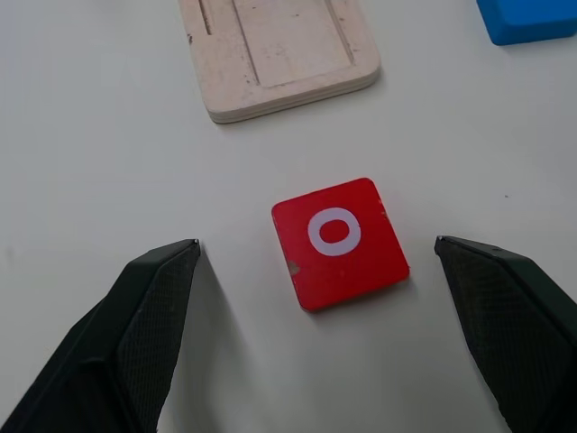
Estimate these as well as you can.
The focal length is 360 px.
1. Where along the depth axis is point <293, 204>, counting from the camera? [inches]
3.9 inches
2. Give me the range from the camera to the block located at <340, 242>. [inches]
3.7 inches
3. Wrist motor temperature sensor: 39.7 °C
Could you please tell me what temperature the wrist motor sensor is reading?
The wrist motor temperature sensor is reading 39.7 °C.
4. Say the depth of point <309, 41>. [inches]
4.7 inches
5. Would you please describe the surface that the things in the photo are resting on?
They are resting on a plain, whitish surface.
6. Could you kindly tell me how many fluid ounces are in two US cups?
16 US fluid ounces
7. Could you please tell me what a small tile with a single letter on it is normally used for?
Spelling or learning letters
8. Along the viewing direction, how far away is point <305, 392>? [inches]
3.7 inches
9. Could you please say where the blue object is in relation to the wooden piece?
The blue object is to the right of the wooden piece.
